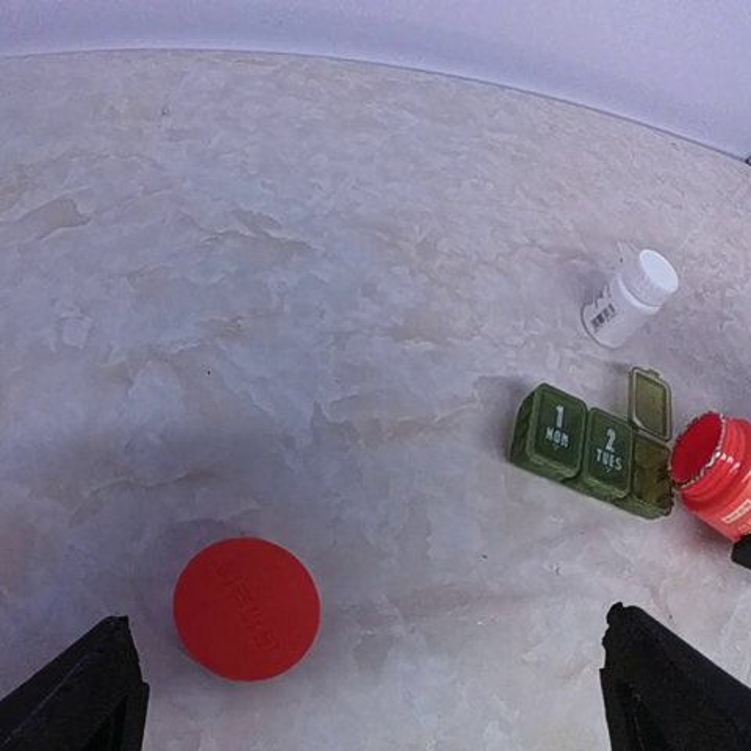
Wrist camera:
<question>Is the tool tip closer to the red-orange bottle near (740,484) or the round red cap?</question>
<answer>the round red cap</answer>
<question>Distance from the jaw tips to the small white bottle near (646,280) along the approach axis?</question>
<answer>198 mm</answer>
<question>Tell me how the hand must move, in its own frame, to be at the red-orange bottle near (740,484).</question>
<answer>right by 167 mm; down by 46 mm; forward by 99 mm</answer>
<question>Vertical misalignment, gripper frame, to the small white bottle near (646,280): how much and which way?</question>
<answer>up by 16 mm</answer>
